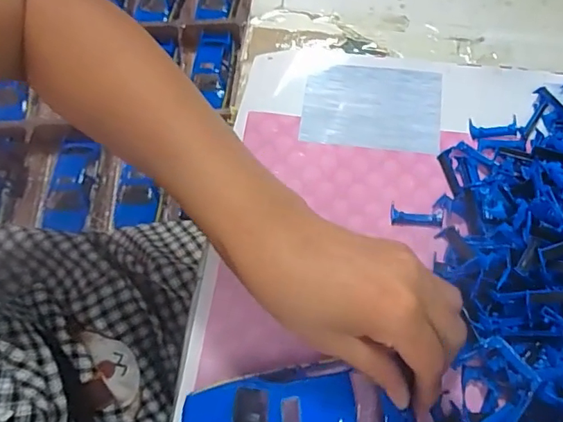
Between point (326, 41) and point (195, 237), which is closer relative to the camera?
point (326, 41)

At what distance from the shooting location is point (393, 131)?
1.247 feet

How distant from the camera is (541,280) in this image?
0.306 metres

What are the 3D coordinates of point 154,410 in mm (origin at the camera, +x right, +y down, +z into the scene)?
(-97, 161, 477)

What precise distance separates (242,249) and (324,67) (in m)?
0.200

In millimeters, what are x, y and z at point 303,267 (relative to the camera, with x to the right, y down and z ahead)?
(13, 26, 254)

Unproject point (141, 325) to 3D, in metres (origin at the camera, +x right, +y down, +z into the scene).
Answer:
(-0.112, 0.093, 0.484)

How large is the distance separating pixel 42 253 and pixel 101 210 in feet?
0.482

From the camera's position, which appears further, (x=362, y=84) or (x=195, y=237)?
(x=195, y=237)

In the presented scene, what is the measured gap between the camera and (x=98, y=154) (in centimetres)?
66.8

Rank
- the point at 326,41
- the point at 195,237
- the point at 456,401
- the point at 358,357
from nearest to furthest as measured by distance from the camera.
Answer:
1. the point at 358,357
2. the point at 456,401
3. the point at 326,41
4. the point at 195,237

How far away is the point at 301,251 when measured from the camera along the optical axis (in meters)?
0.256

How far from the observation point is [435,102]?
380mm

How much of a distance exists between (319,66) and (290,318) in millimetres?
223

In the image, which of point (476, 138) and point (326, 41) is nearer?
point (476, 138)

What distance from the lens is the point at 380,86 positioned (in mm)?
389

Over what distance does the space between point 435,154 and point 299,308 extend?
0.179 meters

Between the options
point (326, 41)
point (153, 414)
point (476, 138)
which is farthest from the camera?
point (153, 414)

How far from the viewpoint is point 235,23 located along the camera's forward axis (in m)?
0.713

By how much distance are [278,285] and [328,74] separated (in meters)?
0.206

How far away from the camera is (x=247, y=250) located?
0.269 meters

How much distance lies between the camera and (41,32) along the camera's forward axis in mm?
319
